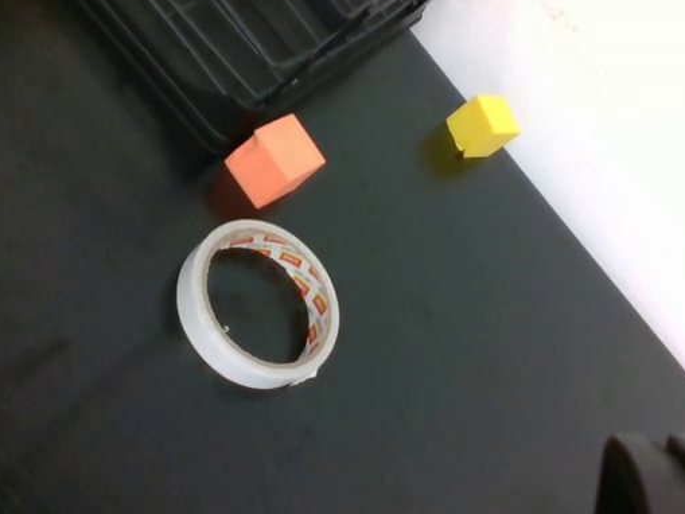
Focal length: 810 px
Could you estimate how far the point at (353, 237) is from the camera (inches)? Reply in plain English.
The point at (353, 237) lies at roughly 21.9 in from the camera.
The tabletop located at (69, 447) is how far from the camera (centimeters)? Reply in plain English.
The depth of the tabletop located at (69, 447) is 37.1 cm.
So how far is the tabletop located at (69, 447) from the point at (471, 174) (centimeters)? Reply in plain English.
The distance from the tabletop located at (69, 447) to the point at (471, 174) is 41.3 cm.
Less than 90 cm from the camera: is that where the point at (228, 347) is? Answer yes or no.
Yes
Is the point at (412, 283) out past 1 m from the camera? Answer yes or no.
No
